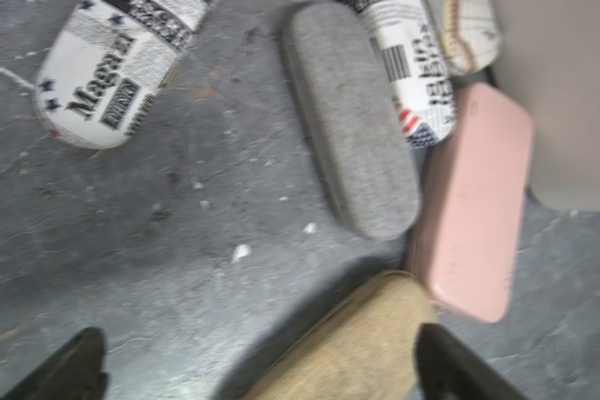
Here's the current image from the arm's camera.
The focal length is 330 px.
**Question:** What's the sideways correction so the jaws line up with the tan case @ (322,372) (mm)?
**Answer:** 34 millimeters right.

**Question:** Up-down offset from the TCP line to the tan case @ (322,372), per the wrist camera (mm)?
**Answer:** 96 millimeters down.

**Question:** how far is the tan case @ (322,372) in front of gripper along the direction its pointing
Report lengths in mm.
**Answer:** About 55 millimeters.

